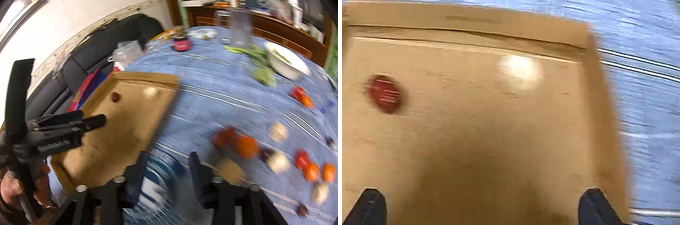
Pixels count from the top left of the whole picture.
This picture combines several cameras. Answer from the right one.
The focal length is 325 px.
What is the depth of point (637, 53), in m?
0.28
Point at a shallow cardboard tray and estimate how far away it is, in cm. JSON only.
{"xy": [464, 27], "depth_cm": 24.4}
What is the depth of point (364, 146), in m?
0.20
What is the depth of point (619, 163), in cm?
18.1
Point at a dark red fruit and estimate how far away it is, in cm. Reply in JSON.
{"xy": [386, 94], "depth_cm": 20.5}
